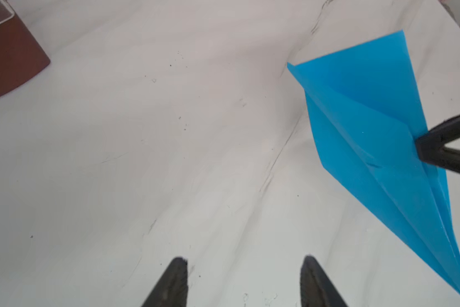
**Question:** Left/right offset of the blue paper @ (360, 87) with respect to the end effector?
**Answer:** Right 0.090 meters.

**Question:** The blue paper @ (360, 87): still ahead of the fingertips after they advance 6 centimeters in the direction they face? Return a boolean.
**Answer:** True

